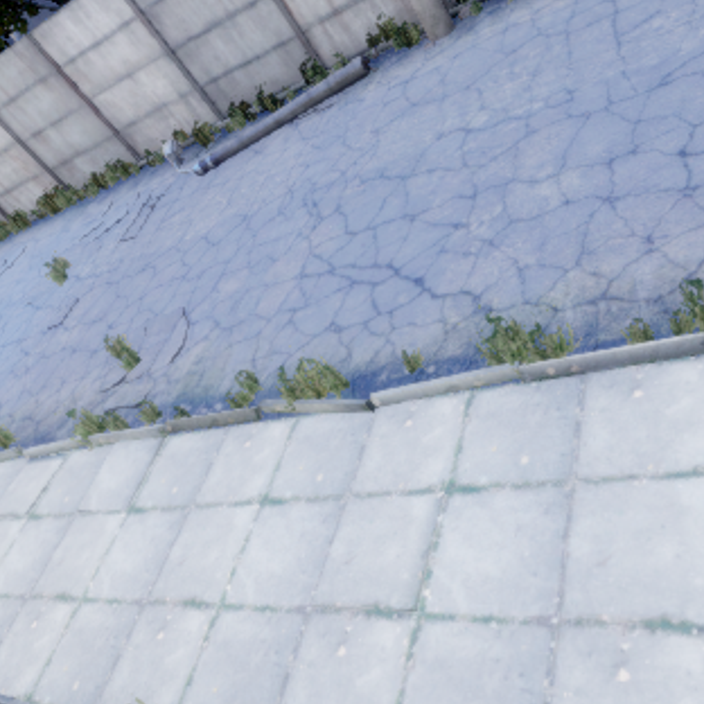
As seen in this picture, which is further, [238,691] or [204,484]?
[204,484]

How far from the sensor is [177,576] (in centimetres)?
680

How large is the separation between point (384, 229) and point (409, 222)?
380 millimetres

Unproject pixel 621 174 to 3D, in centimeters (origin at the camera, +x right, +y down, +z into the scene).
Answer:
(269, -177, 707)

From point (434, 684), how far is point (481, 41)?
9.94 m

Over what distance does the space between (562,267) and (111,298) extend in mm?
8810

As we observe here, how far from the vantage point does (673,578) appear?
4.23 meters

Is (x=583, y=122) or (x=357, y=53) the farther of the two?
(x=357, y=53)

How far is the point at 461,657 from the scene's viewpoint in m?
4.67

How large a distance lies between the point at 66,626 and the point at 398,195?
6.26 meters

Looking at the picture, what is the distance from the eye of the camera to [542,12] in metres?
10.8

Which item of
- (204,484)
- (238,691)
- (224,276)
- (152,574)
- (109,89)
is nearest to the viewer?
(238,691)

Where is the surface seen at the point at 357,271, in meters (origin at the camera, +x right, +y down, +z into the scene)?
(0.08, -0.98, 8.70)

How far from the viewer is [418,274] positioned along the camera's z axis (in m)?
7.92

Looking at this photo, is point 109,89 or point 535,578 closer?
point 535,578

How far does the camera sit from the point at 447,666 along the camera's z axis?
468 centimetres

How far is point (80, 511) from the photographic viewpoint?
8.58 metres

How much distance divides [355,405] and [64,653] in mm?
3618

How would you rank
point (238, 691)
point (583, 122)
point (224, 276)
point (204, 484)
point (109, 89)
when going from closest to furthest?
point (238, 691) < point (204, 484) < point (583, 122) < point (224, 276) < point (109, 89)

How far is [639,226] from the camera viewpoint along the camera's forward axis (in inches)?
253

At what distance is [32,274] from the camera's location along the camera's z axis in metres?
17.0

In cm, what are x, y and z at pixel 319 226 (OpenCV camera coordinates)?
(-45, -178, 1015)

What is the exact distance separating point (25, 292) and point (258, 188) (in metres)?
6.95
